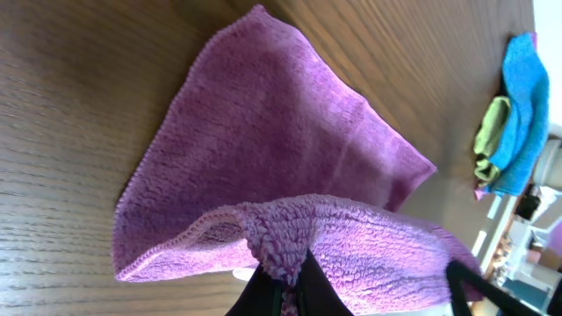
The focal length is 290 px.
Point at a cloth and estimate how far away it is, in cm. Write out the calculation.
Pixel: (514, 157)
Edge pixels: (511, 194), (533, 42)
Span in pixels = √((533 − 511)² + (194 − 42)²) = 154 px
Real span ≈ 26.4 cm
Depth = focal length × real span ÷ span in pixels = 290 × 26.4 ÷ 154 = 49.7 cm
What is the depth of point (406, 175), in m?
0.323
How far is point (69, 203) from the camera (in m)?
0.128
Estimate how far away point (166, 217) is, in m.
0.156
